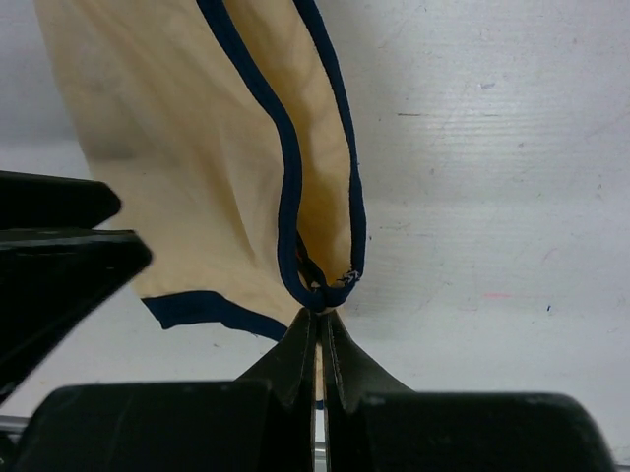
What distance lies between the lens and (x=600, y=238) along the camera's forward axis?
19.4 cm

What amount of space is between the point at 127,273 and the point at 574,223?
20.0 centimetres

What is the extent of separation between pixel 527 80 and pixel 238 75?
11.9cm

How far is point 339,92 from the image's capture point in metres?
0.161

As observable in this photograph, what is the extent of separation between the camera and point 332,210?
17.3cm

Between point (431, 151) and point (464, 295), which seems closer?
point (431, 151)

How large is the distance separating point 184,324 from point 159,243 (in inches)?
2.37

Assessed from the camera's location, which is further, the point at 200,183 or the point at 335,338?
the point at 200,183

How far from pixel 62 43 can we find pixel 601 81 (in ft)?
0.735

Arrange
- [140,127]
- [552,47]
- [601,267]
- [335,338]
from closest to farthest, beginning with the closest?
1. [335,338]
2. [552,47]
3. [140,127]
4. [601,267]

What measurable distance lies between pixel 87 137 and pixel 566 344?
0.965ft

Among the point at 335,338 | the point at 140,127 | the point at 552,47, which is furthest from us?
the point at 140,127

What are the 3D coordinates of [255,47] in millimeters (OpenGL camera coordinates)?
(-27, 78, -154)

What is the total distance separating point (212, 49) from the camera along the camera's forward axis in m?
0.159

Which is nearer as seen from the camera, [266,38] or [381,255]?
[266,38]

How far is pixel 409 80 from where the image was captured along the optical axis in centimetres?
16.1

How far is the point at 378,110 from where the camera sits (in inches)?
6.63

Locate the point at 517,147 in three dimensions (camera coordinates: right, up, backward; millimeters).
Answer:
(87, 42, -172)

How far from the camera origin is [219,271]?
227 mm

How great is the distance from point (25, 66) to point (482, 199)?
21.9 centimetres

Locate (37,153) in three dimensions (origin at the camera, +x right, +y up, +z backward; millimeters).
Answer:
(-145, 45, -195)

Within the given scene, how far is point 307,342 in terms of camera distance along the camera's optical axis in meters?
0.103

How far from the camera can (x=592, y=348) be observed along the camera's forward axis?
0.783 feet
